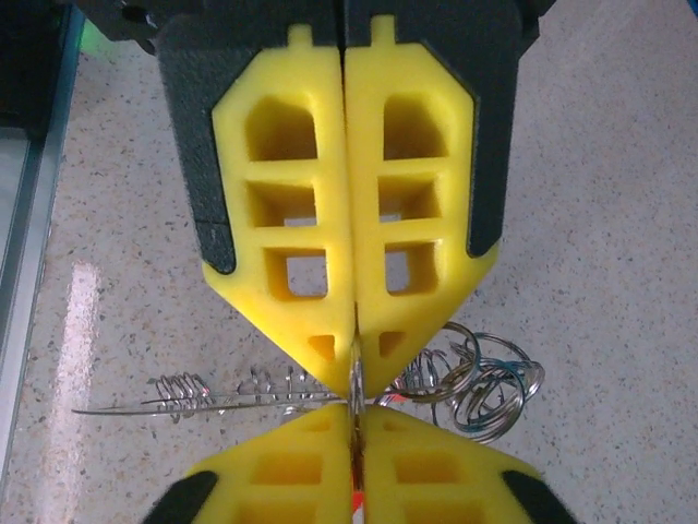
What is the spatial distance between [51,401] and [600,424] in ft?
1.11

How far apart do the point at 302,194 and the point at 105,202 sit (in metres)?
0.25

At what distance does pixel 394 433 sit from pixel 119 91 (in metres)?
0.33

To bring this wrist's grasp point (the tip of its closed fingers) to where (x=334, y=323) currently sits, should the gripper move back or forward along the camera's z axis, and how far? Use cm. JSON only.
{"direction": "back", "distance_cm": 1.7}

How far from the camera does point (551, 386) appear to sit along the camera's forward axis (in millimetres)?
293

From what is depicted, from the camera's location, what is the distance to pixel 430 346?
28.3cm

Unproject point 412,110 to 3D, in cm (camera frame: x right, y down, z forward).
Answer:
(1.0, -2.6, 7.0)

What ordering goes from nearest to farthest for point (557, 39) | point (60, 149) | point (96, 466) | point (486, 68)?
point (486, 68) < point (96, 466) < point (60, 149) < point (557, 39)

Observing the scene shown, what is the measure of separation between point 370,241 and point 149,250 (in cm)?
23.3

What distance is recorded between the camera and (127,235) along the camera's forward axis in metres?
0.27

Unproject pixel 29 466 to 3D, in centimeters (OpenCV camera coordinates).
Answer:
(-15.9, 9.9, 21.0)

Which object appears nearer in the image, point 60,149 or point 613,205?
point 60,149

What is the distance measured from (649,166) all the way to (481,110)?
0.45m

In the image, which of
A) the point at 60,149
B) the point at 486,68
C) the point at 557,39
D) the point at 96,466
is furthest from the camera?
the point at 557,39

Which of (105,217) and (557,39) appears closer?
(105,217)

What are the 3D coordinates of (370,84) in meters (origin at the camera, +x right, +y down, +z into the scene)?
(0.003, -0.027, 0.064)

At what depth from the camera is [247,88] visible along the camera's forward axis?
64 millimetres

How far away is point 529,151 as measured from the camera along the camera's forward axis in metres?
0.38

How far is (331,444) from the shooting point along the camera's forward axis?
0.07 meters

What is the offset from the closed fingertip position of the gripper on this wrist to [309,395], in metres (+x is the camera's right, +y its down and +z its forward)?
(-0.026, 0.043, 0.162)

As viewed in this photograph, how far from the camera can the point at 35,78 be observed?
0.941 feet

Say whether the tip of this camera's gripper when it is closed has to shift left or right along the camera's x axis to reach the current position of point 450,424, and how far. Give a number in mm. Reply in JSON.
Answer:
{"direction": "right", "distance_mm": 62}

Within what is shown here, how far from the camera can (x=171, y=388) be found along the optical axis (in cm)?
23.9

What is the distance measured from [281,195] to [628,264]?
375 millimetres

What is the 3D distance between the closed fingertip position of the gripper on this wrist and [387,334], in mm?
25

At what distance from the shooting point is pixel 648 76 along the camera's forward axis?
1.567 feet

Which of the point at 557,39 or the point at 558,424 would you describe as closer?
the point at 558,424
